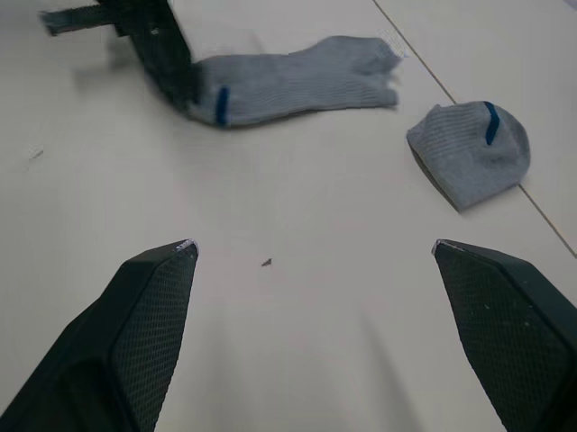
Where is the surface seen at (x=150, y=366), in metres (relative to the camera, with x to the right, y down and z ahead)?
(-0.027, 0.030, 0.070)

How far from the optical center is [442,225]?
0.251 meters

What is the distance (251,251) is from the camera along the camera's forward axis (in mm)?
204

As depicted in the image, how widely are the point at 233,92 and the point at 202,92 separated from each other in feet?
0.079

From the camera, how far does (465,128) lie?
10.85 inches

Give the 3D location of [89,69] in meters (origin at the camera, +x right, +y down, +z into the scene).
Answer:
(-0.141, -0.103, 0.248)

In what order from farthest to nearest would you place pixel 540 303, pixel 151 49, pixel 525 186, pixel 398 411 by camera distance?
pixel 525 186 > pixel 151 49 > pixel 398 411 > pixel 540 303

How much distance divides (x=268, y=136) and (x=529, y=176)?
233 millimetres

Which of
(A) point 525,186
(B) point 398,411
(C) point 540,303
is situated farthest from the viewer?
(A) point 525,186

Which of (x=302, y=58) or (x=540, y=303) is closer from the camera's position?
(x=540, y=303)

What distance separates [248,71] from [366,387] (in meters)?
0.237

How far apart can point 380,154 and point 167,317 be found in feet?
0.751

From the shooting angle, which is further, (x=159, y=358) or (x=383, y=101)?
(x=383, y=101)

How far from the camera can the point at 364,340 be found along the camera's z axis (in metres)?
0.190

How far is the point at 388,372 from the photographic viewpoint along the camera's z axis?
0.604 ft

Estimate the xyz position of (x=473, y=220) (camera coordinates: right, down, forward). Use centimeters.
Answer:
(13.8, 0.5, 26.1)

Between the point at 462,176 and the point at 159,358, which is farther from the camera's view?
the point at 462,176

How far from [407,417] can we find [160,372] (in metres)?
0.149

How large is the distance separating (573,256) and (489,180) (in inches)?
3.46

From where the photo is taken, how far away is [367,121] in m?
0.290

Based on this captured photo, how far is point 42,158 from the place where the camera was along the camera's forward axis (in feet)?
0.682

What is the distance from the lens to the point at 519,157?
286mm

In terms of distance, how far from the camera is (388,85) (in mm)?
322
